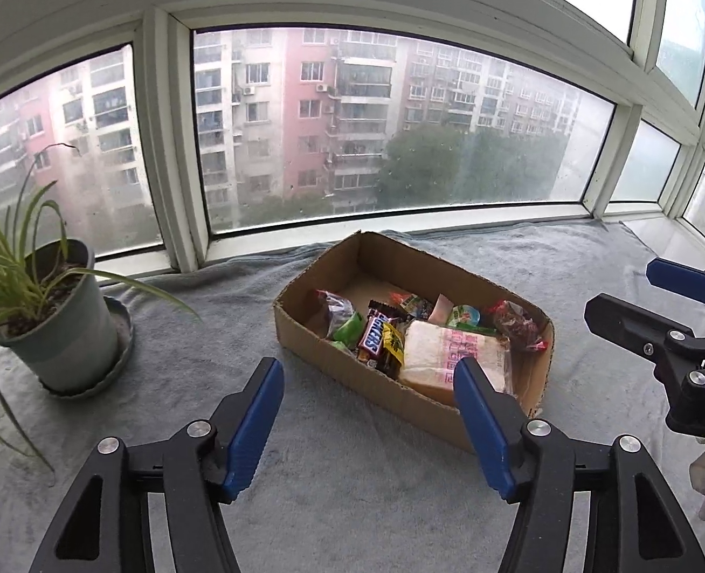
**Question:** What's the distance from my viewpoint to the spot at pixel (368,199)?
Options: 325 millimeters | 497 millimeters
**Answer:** 497 millimeters

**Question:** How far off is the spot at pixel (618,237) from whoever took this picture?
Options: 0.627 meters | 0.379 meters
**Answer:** 0.627 meters

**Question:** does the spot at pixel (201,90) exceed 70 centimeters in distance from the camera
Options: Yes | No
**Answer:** No

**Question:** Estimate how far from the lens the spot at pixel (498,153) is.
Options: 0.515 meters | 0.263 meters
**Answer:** 0.515 meters

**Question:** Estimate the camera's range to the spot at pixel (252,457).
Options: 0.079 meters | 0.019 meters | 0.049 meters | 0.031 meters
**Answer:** 0.079 meters

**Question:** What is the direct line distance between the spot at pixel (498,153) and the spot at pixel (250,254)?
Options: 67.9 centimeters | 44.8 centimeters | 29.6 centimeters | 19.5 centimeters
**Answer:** 44.8 centimeters

